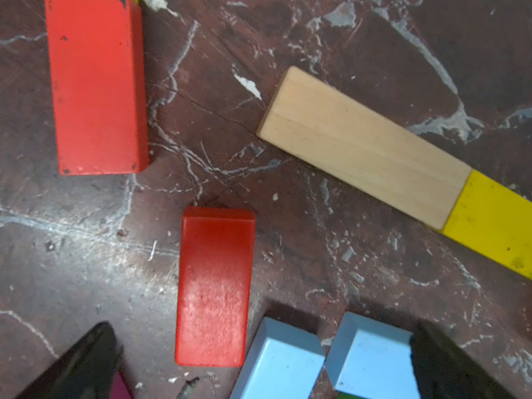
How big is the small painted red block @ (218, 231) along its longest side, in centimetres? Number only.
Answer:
6.3
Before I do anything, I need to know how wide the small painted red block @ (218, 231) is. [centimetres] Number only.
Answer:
2.9
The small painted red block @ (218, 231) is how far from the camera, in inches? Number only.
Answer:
5.0
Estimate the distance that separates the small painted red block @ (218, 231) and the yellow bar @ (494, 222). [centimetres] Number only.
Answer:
12.3
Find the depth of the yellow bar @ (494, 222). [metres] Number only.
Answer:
0.141
